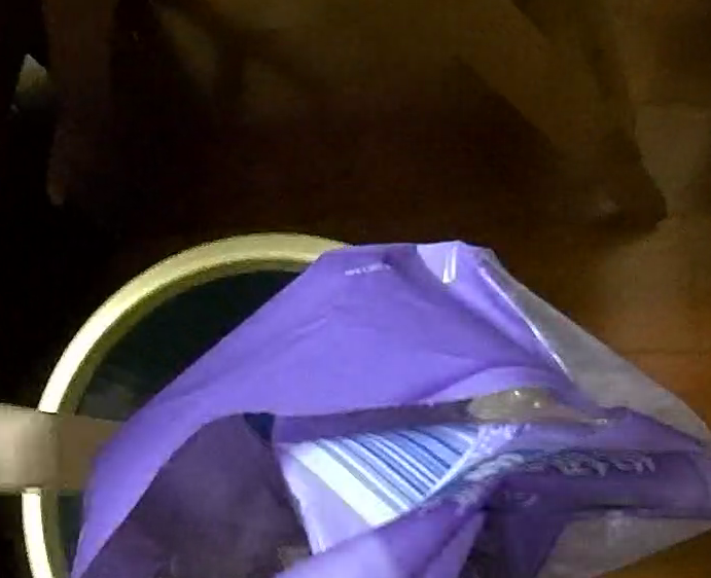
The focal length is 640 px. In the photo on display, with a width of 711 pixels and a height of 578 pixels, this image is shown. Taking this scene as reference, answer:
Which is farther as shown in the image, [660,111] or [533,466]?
[660,111]

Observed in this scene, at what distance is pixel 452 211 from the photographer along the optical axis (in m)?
0.543

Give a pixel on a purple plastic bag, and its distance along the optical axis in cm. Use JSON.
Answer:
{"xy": [377, 392], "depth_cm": 9.0}

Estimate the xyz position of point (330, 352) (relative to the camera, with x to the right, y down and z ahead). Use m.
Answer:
(-0.004, 0.010, 0.097)

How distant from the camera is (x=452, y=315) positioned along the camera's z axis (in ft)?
0.334

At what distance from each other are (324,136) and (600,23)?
0.304m

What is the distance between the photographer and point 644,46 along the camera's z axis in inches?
21.94

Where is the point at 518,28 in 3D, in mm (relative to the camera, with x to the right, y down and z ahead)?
(92, -154, 338)

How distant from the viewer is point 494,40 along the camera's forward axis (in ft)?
1.116

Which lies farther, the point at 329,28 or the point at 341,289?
the point at 329,28

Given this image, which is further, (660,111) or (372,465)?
(660,111)

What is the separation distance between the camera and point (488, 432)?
0.088 meters

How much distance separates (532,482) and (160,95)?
65.2 centimetres

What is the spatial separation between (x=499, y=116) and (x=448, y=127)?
0.049 meters

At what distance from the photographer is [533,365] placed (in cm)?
9.3

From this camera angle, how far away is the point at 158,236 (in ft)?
1.935

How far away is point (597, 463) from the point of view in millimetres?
88

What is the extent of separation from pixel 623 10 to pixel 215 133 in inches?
17.16
